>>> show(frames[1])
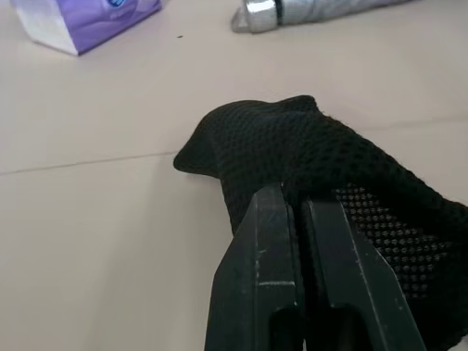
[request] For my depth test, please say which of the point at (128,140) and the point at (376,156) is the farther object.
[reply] The point at (128,140) sits farther back.
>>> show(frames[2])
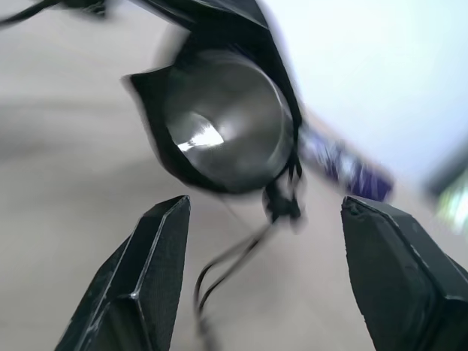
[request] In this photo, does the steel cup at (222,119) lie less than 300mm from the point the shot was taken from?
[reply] Yes.
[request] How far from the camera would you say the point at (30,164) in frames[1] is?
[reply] Roughly 241mm.
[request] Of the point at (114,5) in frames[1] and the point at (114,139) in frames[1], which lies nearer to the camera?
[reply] The point at (114,139) in frames[1] is nearer the lens.
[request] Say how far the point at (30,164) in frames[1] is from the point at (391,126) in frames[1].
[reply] Somewhere around 229mm.
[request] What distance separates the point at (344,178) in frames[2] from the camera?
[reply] Around 394mm.
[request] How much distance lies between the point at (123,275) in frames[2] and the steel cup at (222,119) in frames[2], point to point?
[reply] roughly 84mm
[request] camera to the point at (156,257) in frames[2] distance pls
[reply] It's about 68mm away.
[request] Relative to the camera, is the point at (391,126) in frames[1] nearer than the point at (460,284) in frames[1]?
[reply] No.
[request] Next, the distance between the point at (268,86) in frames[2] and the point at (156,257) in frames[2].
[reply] Looks like 91mm.
